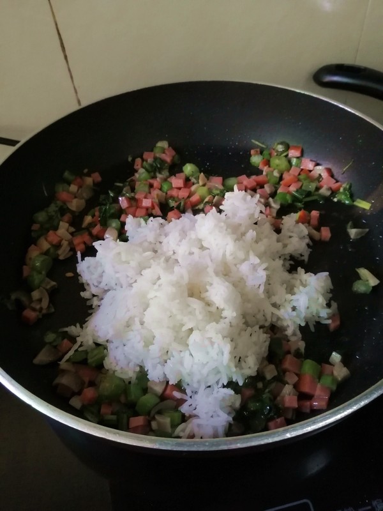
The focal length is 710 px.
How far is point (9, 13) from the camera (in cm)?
49.6
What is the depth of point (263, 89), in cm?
55.4
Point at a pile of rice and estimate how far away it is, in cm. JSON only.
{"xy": [200, 302], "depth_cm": 44.9}
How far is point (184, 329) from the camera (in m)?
0.444
